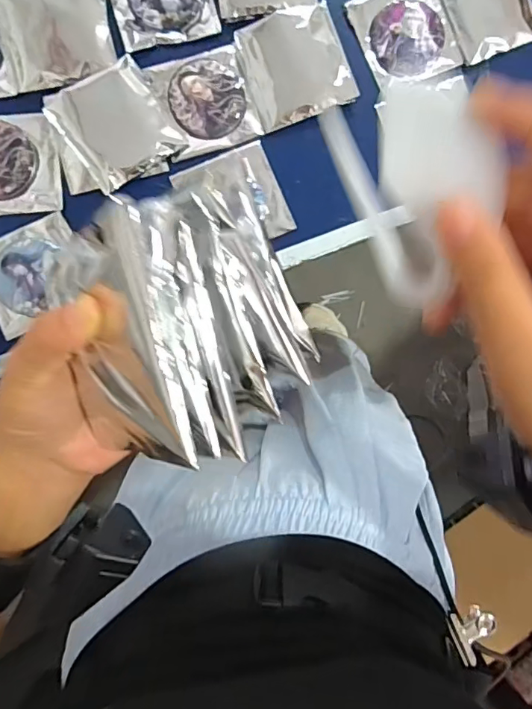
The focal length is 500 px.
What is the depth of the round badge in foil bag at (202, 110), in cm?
48.8
